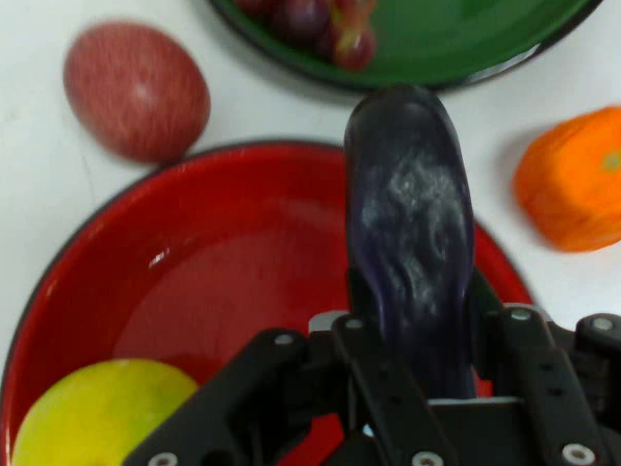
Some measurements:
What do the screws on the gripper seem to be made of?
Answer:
Shiny metal
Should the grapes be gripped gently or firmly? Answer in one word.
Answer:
Gently
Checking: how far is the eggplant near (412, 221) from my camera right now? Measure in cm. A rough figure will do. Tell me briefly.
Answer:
Roughly 18 cm.
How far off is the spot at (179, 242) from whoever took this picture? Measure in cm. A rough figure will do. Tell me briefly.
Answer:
The spot at (179, 242) sits about 30 cm away.
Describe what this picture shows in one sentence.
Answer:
A black gripper holds a dark purple eggplant over a red plate with a yellow fruit on it, with a green plate of grapes, a reddish round item and an orange fruit nearby on a white surface.
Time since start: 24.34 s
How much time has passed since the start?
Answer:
24.34 seconds have passed since the start.
